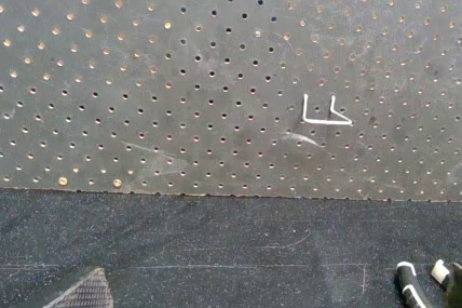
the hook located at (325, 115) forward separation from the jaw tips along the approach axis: 265 millimetres
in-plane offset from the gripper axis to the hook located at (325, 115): 39 millimetres right, then 45 millimetres down
